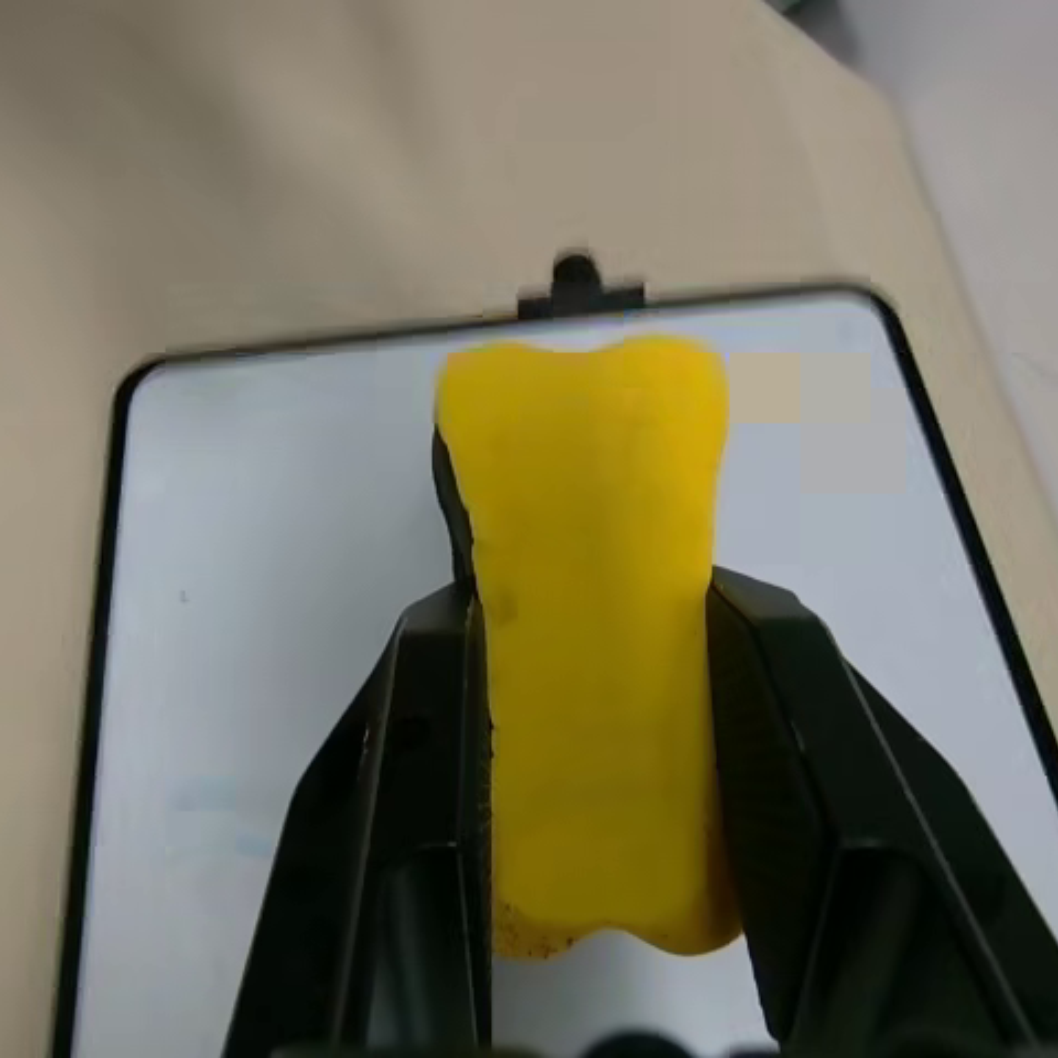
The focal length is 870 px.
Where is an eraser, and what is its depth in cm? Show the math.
Position in the image: (596, 664)
Opposite edges: (581, 350), (593, 932)
Apparent span = sqrt((593 - 581)**2 + (932 - 350)**2) = 582 px
Real span ~ 6.3 cm
Depth = focal length * real span / apparent span = 870 * 6.3 / 582 = 9.4 cm
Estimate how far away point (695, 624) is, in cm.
9.1
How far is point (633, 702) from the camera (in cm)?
8.7
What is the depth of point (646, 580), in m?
0.092
